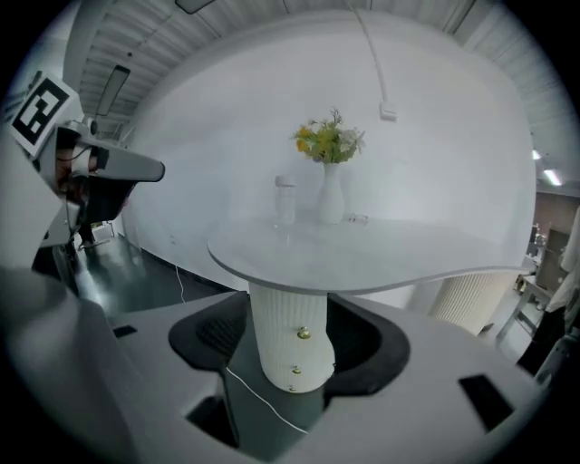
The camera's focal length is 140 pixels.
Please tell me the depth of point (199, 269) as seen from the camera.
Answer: 43.8 in.
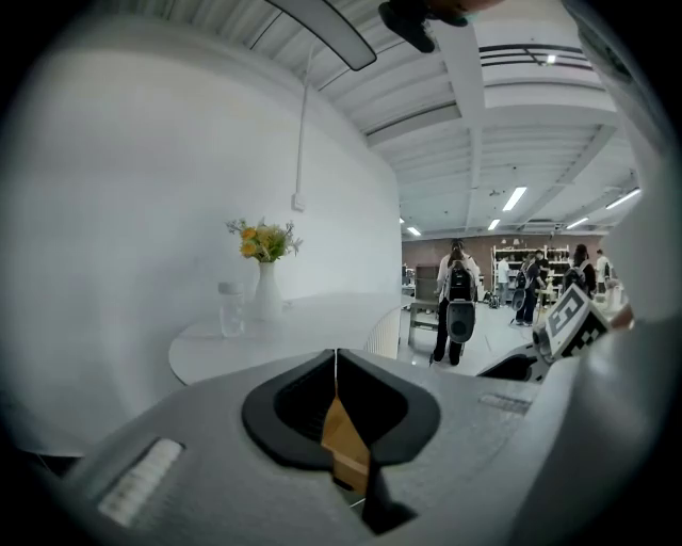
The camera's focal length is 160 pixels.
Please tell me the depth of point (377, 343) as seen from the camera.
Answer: 36.6 in.
